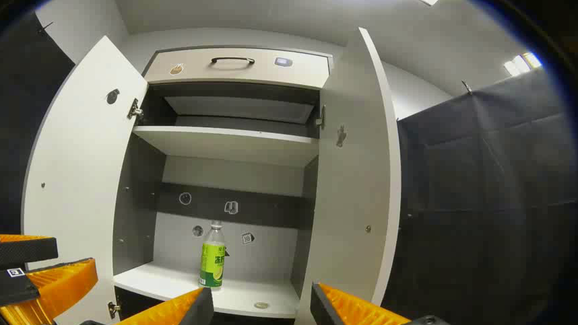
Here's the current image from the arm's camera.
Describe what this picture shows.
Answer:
An open cabinet with pale doors and mostly empty shelves stands in a room with dark curtain-like panels, with orange and black gripper parts along the lower edge of the view.
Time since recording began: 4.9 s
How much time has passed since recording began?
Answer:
4.9 seconds have passed since recording began.
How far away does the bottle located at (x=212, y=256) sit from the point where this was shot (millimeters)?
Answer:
around 455 millimetres
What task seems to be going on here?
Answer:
The gripper seems to be reaching toward the open cabinet, perhaps to pick up or put down an item.
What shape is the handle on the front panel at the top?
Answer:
A slightly curved bar
